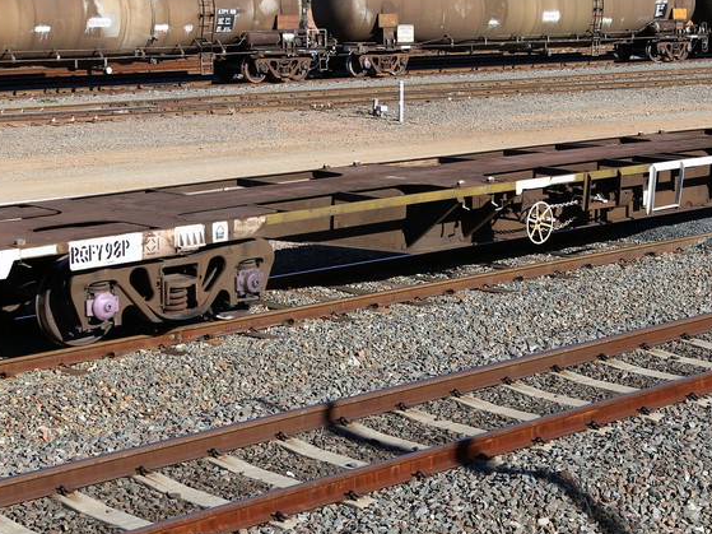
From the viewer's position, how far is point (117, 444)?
839cm

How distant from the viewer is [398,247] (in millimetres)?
11978

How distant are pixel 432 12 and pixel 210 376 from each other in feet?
89.6

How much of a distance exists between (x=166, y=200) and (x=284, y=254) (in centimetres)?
257

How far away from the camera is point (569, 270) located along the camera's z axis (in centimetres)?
1298

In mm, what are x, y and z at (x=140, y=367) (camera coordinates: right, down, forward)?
(-1557, 725, 9809)

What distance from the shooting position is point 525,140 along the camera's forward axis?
73.1ft

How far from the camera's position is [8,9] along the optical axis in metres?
29.3

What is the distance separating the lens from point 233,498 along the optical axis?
7482 millimetres

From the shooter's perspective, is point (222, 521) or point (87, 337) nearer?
point (222, 521)

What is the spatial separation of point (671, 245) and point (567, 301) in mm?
2676

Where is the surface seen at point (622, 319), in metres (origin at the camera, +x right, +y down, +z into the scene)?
(2.32, 0.46, 11.36)

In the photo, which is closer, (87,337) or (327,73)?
(87,337)

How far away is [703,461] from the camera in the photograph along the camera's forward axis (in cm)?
796

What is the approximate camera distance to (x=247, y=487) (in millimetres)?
7648

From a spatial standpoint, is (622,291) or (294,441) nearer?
(294,441)

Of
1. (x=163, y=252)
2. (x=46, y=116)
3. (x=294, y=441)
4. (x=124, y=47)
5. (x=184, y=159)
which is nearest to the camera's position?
(x=294, y=441)

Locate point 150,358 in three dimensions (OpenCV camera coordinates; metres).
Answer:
(-1.51, 0.67, 10.00)

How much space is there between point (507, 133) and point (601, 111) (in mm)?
3843

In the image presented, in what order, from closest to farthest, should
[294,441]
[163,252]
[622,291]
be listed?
[294,441], [163,252], [622,291]

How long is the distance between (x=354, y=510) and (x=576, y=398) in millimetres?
2556

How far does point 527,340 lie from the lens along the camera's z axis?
1067 cm

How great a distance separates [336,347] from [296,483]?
9.73 feet
